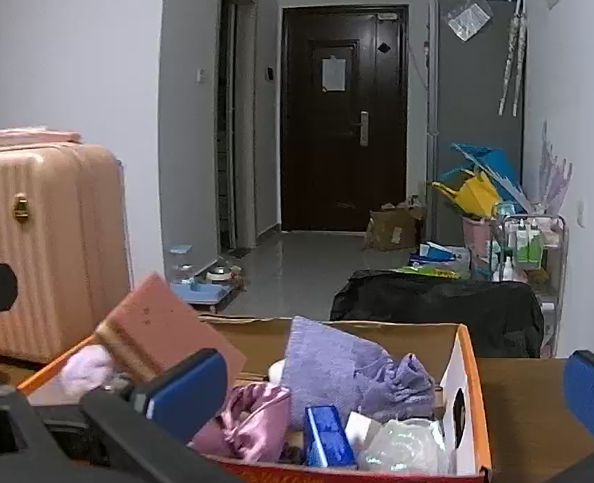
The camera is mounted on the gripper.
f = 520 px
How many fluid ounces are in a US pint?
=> There are 16 US fluid ounces in a US pint.
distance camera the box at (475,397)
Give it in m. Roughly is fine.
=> 0.31m
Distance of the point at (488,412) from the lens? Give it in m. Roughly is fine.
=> 0.42m
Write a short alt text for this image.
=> Open box of household items facing a hallway
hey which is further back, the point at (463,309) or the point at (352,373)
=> the point at (463,309)
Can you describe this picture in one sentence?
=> An open box of mixed items, including purple cloth and a shiny pink fabric piece, sits on a brown table beside a peach ribbed suitcase, with a hallway and a dark door behind.
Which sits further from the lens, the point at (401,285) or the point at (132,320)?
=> the point at (401,285)
